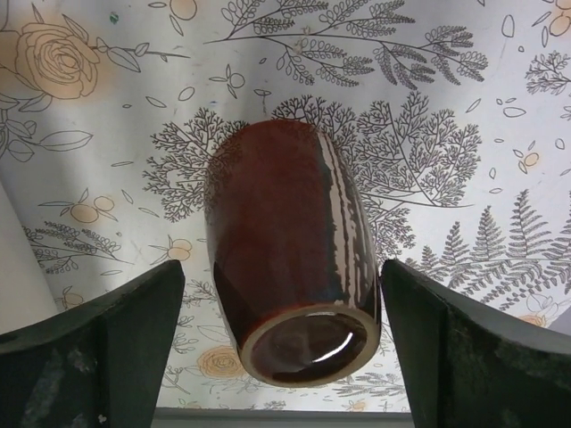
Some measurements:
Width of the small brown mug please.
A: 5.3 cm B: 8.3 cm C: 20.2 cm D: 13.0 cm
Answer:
A
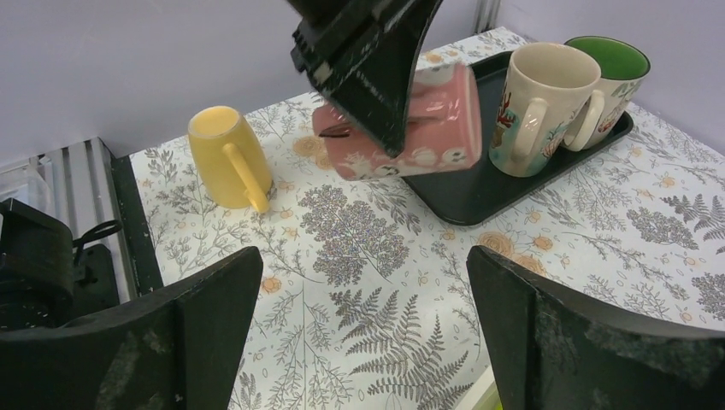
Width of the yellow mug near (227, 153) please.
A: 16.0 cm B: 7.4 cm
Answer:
B
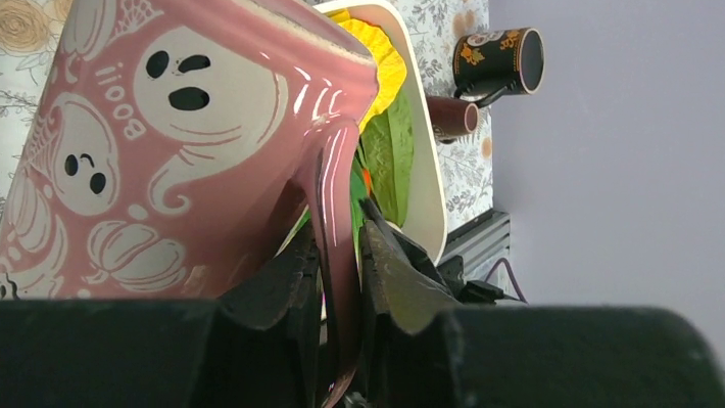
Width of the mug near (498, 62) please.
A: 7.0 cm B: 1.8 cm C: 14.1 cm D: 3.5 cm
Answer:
C
